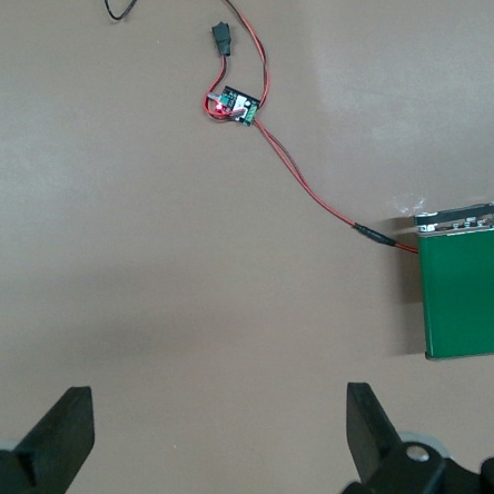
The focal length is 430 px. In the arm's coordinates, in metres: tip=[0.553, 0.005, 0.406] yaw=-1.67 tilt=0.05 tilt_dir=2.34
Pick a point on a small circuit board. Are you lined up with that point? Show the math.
Small circuit board: pixel (241, 105)
Going straight down, the gripper lands at: (252, 238)
Gap right in the picture ≈ -0.009 m
Gap up in the picture ≈ 0.171 m
Picture right, in the arm's axes = (cos(yaw), sin(yaw)) = (cos(-1.67), sin(-1.67)) = (-0.099, -0.995)
Picture up, in the arm's axes = (-sin(yaw), cos(yaw)) = (0.995, -0.099)
Move = gap right * picture right + gap up * picture up = -0.009 * (-0.099, -0.995) + 0.171 * (0.995, -0.099) = (0.171, -0.008) m
Goal = tip + move = (0.553, 0.005) + (0.171, -0.008) = (0.724, -0.003) m
Distance to move = sqrt(0.171^2 + (-0.008)^2) = 0.171 m
Lined up (within 0.02 m)? 0.171 >= 0.02, so no
